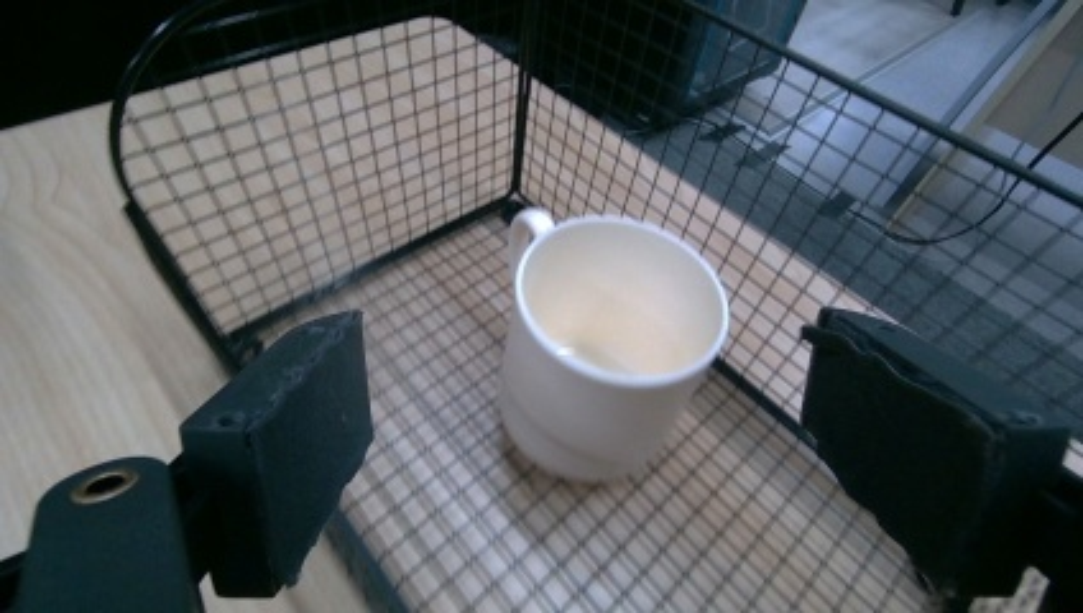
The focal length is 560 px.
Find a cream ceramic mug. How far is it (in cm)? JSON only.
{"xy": [619, 328], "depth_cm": 28.0}
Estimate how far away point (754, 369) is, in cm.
31.1
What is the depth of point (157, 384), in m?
0.272
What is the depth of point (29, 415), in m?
0.257
